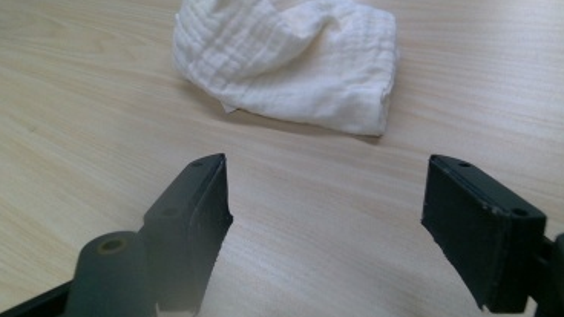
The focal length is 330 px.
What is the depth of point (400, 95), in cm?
19.5
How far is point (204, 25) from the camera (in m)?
0.21
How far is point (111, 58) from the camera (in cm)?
26.9
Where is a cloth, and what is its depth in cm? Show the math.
Position in the image: (287, 54)
Edges: (175, 26), (395, 66)
Size in the image = √((395 - 175)² + (66 - 26)²) = 224 px
Actual size ≈ 14.4 cm
Depth = focal length × actual size / size in the image = 330 × 14.4 / 224 = 21.2 cm
